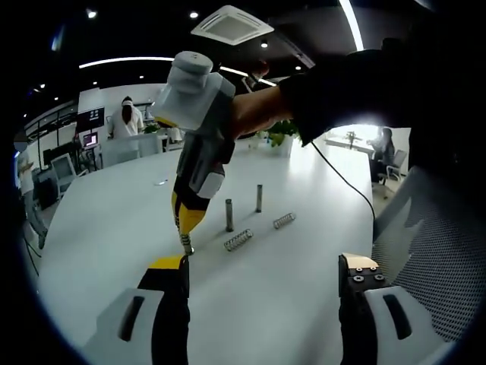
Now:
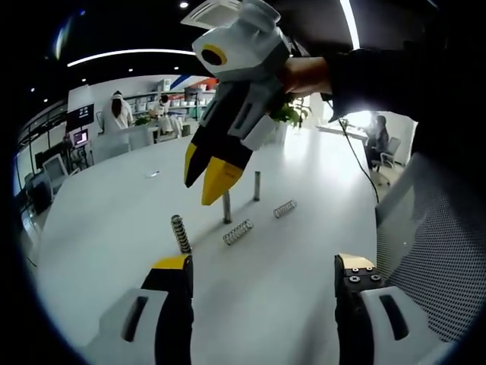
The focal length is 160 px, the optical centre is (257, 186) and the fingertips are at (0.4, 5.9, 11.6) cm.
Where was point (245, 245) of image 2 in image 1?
[246, 252]
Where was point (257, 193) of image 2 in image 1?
[259, 205]
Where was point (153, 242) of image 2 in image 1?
[157, 246]
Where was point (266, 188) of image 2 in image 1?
[267, 200]
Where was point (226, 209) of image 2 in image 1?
[228, 219]
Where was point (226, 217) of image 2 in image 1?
[228, 226]
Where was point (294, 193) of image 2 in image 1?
[293, 206]
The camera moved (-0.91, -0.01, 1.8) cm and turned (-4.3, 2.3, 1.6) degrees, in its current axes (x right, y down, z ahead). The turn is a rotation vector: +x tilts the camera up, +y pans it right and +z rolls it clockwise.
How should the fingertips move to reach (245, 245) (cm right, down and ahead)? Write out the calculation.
Match in image 1: (246, 252)
Lens distortion: small
Without the rotation = (246, 252) rotated by (4.3, -2.3, -1.6) degrees = (242, 239)
Parallax in y = 239 - 245 = -6 px, too small to triangulate
Depth: about 21.0 cm
Right of the camera: about -1.7 cm
Down from the camera: about 8.0 cm
From the fingertips = (right, down, depth) - fingertips = (-1.7, 8.0, 21.0) - (0.4, 5.9, 11.6) = (-2.1, 2.1, 9.4) cm
Between the fingers? no
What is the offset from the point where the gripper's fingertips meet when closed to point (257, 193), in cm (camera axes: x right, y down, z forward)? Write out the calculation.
Match in image 1: (259, 205)
Lens distortion: small
Without the rotation = (259, 205) rotated by (4.3, -2.3, -1.6) degrees = (253, 193)
Parallax in x = 253 - 257 = -4 px, too small to triangulate
Depth: about 31.1 cm
Right of the camera = (x - centre x) * depth / focal length = (257 - 257) * 31.1 / 160 = 0.0 cm
Down from the camera = (y - centre y) * depth / focal length = (193 - 186) * 31.1 / 160 = 1.4 cm
From the fingertips = (right, down, depth) - fingertips = (0.0, 1.4, 31.1) - (0.4, 5.9, 11.6) = (-0.4, -4.5, 19.5) cm
Between the fingers? no
